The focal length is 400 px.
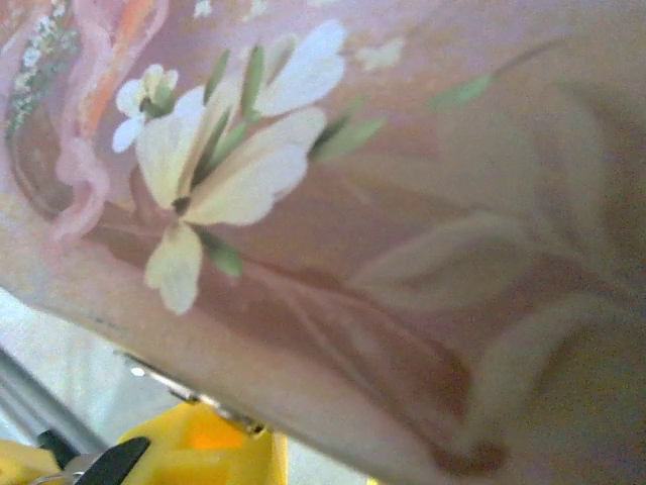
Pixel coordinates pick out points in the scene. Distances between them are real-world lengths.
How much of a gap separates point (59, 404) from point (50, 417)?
0.030 metres

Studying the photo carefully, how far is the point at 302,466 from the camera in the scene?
9.05 inches

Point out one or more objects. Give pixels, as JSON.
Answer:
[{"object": "flowered lid", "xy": [333, 202]}]

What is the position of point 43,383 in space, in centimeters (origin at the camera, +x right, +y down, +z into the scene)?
(-28.5, 14.5, 40.8)

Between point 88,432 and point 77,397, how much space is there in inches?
1.36

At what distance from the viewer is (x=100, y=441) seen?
0.360 meters

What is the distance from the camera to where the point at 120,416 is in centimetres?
33.3

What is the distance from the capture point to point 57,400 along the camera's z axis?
1.306 ft

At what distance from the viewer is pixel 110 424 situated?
344 millimetres

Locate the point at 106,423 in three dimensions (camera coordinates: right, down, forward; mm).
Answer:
(-188, 159, 348)

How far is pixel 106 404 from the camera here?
34.4 centimetres

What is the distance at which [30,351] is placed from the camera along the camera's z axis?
41.4 centimetres

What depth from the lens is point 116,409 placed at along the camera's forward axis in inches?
13.19
